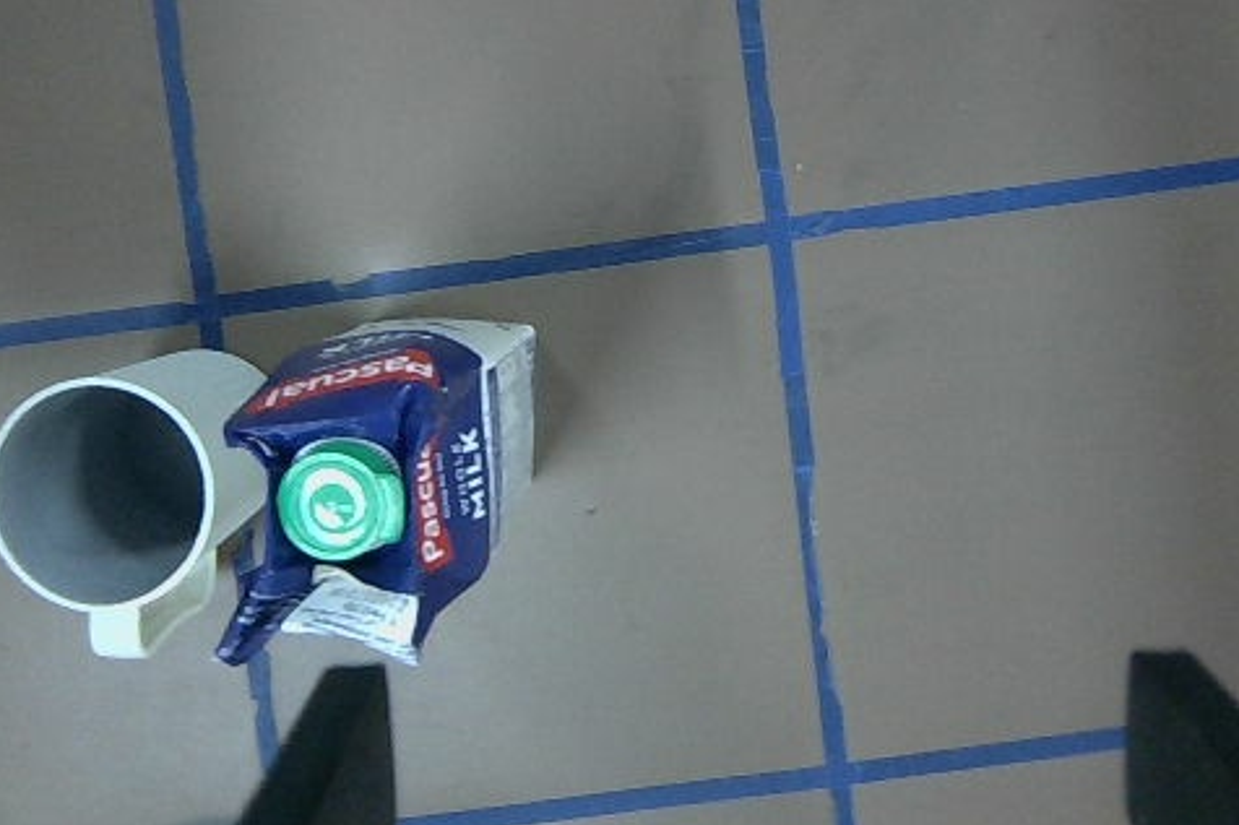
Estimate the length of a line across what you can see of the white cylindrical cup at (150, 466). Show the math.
Physical size ≈ 11.3 cm
Edge pixels: (31, 586), (251, 366)
Size in the image = √((251 - 31)² + (586 - 366)²) = 311 px
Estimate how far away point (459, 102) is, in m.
0.504
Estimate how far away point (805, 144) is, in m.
0.505
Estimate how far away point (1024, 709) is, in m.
0.520
